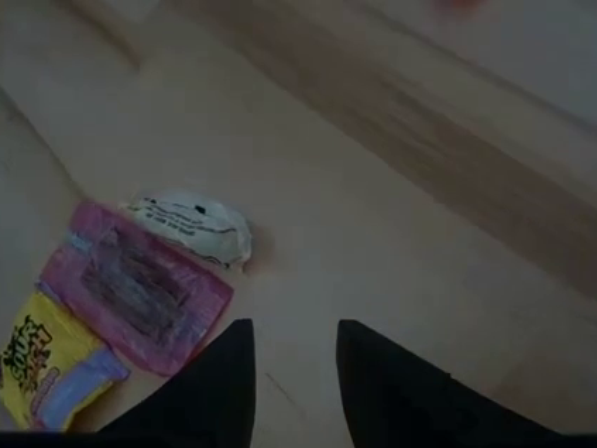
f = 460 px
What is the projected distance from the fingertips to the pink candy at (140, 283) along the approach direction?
Around 11.0 cm.
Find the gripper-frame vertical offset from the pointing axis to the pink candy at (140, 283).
3.4 cm down.
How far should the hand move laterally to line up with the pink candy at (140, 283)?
6.7 cm to the left.
